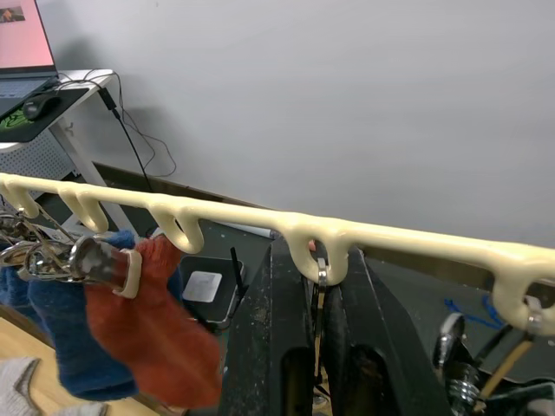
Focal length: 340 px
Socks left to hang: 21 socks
Operator: In this photo, does the small metal clip at [322, 270] lie less than 10 centimeters from the point the shot was taken from?
Robot: yes
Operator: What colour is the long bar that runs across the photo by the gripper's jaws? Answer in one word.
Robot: Cream
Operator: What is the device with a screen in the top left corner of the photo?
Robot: A laptop
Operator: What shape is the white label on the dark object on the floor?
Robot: Roughly rectangular
Operator: Looking at this photo, what's the depth of point [287, 295]?
Robot: 6.8 centimeters
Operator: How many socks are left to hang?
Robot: There are 21 socks left to hang.
Operator: I want the one farther from the camera, point [29, 302] or point [346, 281].
Robot: point [29, 302]
Operator: Can you tell if point [55, 273] is closer to the camera than point [277, 252]?
Robot: no
